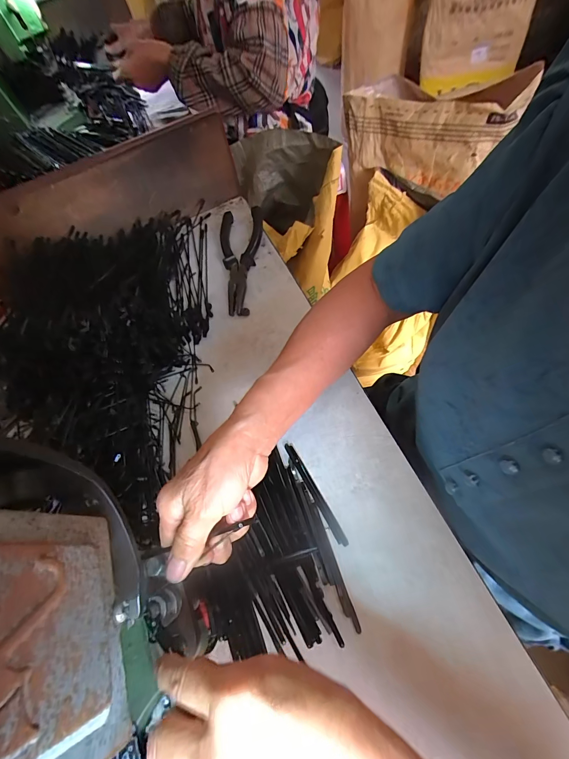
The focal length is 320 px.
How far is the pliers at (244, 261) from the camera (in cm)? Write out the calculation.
Edges: (230, 211), (230, 316)
Actual span parallel to the image plane ≈ 14.1 cm
Apparent span = 316 − 211 = 105 px
Distance from the camera = focal length × actual span ÷ apparent span = 320 × 14.1 ÷ 105 = 43.0 cm
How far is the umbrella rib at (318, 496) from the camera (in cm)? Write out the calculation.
Edges: (285, 443), (347, 545)
Actual span parallel to the image plane ≈ 11.1 cm
Apparent span = √((347 − 285)² + (545 − 443)²) = 119 px
Distance from the camera = focal length × actual span ÷ apparent span = 320 × 11.1 ÷ 119 = 29.8 cm
